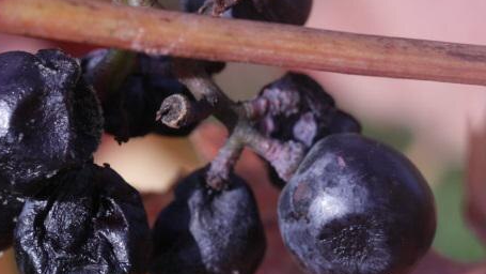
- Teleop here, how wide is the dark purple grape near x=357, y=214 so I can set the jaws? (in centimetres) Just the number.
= 1.3
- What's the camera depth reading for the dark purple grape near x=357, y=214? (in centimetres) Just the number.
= 12.3
